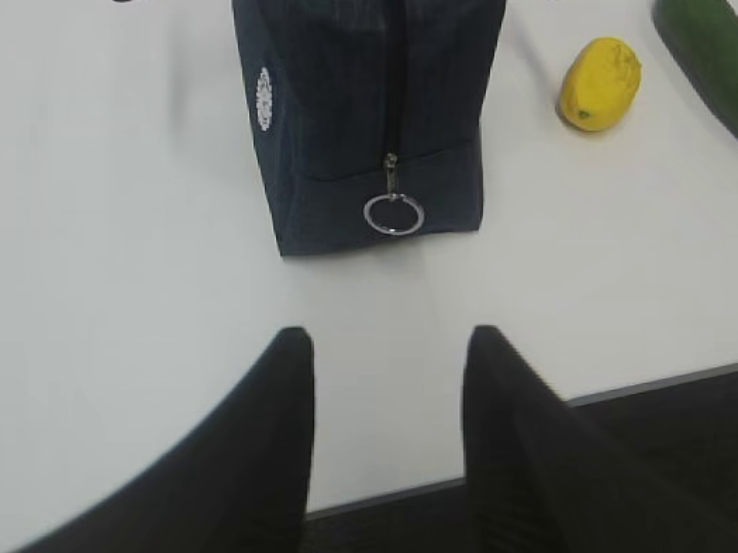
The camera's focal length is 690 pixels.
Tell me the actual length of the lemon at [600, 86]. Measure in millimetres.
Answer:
72
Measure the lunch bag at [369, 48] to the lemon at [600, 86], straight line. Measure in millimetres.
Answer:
237
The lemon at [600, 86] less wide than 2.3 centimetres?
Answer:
No.
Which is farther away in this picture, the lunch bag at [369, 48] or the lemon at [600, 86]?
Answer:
lemon
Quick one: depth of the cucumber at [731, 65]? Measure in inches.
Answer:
19.8
